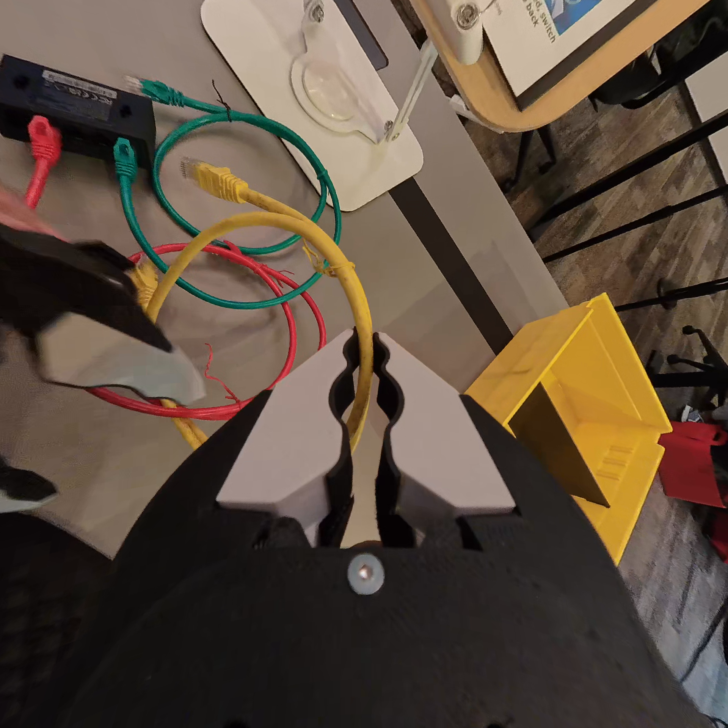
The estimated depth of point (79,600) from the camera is 19.7 cm.
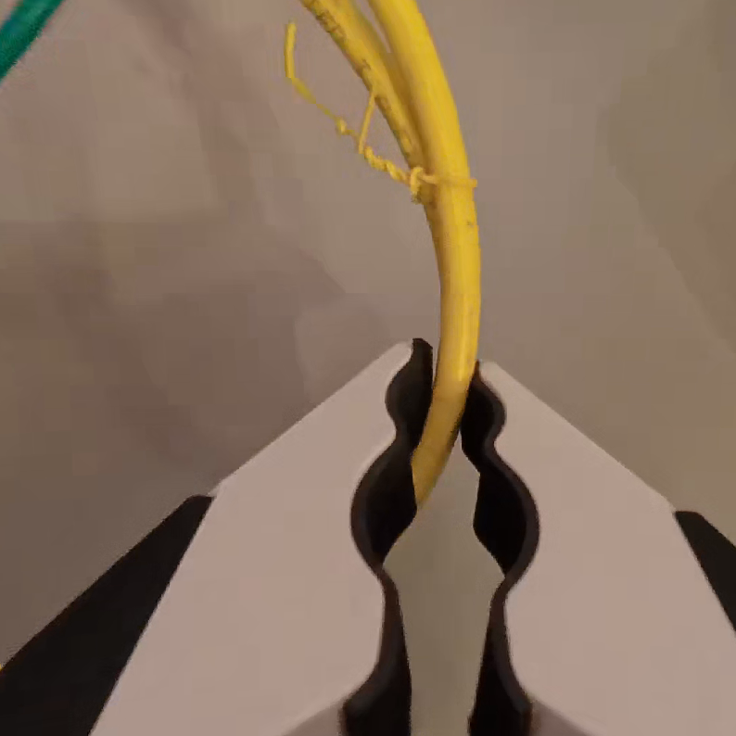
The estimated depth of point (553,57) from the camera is 21.8 cm.
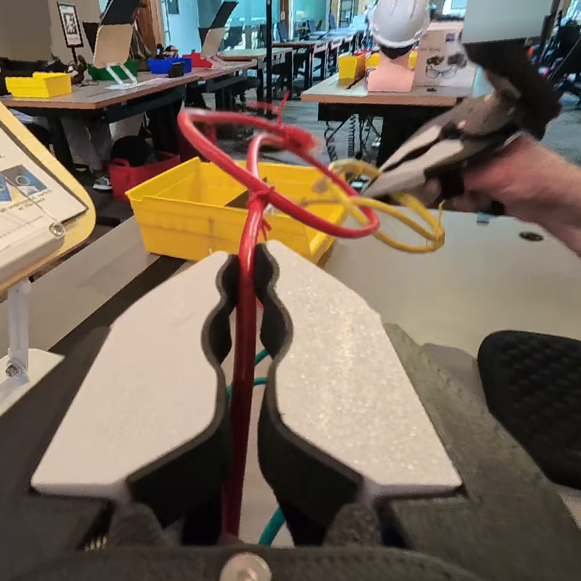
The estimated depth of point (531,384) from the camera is 42.5 cm.
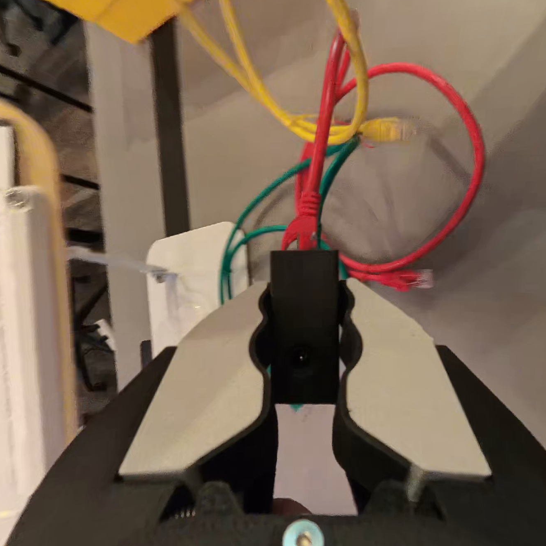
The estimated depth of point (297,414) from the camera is 30.3 cm.
